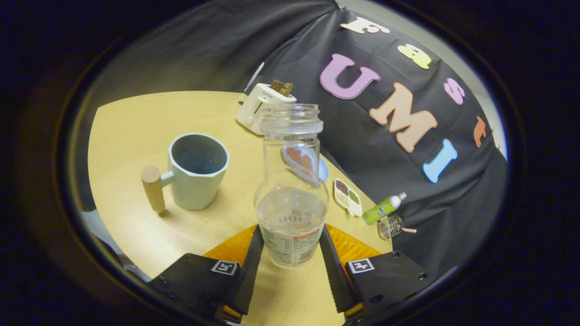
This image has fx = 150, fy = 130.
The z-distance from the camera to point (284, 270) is 210 millimeters.
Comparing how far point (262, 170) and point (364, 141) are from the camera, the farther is point (364, 141).
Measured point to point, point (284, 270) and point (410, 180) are 804 millimeters apart.
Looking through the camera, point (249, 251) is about 93 millimeters away.
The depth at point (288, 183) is 99 millimeters.
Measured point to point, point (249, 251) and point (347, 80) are 868 millimeters apart.
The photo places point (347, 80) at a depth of 614 millimeters.
